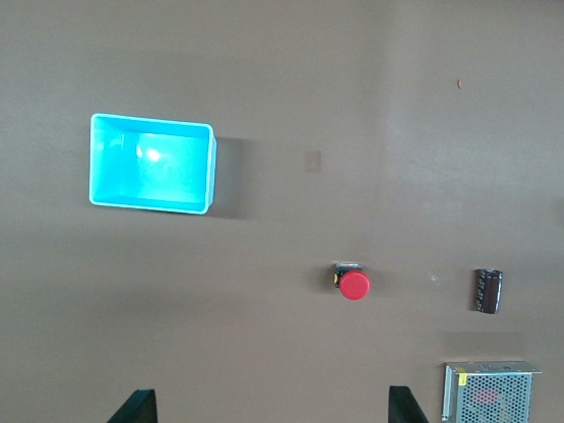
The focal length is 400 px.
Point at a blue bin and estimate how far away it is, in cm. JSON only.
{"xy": [150, 163], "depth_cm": 54.4}
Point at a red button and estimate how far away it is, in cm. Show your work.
Location: (354, 282)
Endpoints: (339, 284), (370, 284)
Size in the image = 370 - 339 = 31 px
Physical size: about 3.9 cm
Depth = focal length * physical size / size in the image = 400 * 3.9 / 31 = 50.3 cm
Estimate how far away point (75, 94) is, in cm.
52.7
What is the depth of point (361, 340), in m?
0.592
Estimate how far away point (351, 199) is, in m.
0.562
